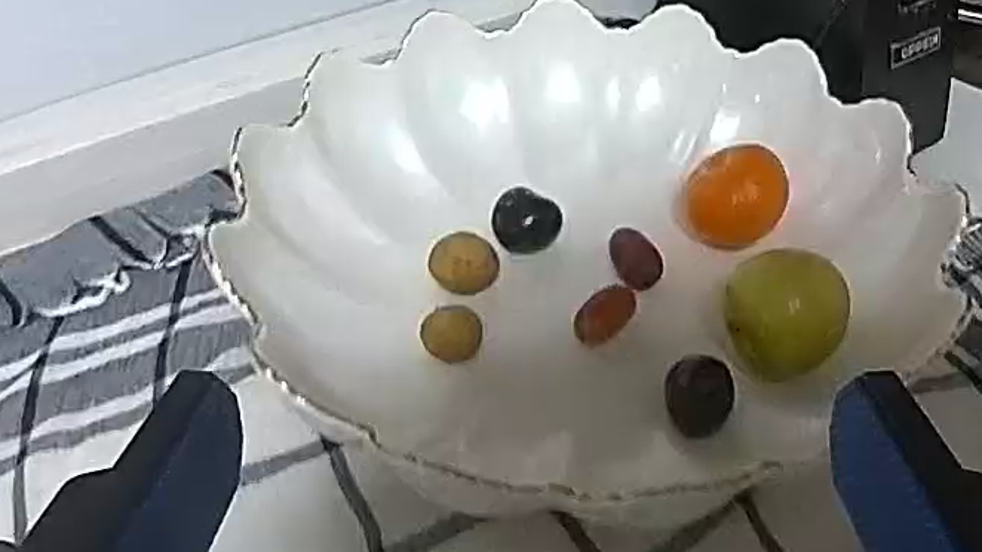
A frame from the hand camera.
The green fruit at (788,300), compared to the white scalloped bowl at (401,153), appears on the right side in the image.
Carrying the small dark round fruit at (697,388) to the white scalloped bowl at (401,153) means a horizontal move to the left in the frame.
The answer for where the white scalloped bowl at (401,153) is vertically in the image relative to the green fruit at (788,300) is up.
